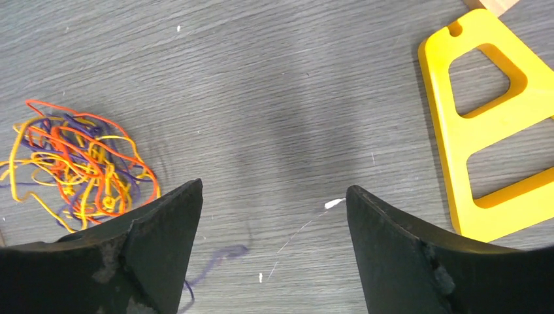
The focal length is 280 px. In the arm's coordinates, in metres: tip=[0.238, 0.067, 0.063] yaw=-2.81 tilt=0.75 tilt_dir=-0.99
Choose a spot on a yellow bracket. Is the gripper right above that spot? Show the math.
Yellow bracket: pixel (489, 217)
Going straight down, the gripper lands at: (291, 170)
Gap right in the picture ≈ 0.123 m
Gap up in the picture ≈ -0.019 m
Picture right, in the arm's axes = (cos(yaw), sin(yaw)) = (cos(-2.81), sin(-2.81)) = (-0.946, -0.326)
Picture up, in the arm's axes = (-sin(yaw), cos(yaw)) = (0.326, -0.946)
Move = gap right × picture right + gap up × picture up = 0.123 × (-0.946, -0.326) + (-0.019) × (0.326, -0.946) = (-0.123, -0.022) m
Goal = tip + move = (0.238, 0.067) + (-0.123, -0.022) = (0.115, 0.045) m
Distance to move = √((-0.123)² + (-0.022)²) = 0.125 m
Lined up (within 0.02 m)? 0.125 ≥ 0.02, so no
